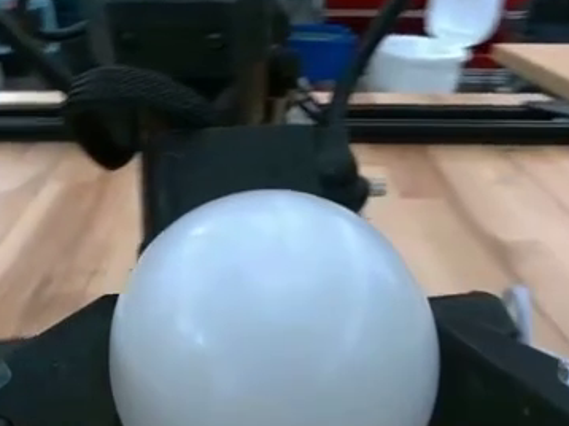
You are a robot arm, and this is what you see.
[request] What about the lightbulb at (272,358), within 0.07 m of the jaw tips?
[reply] Yep.
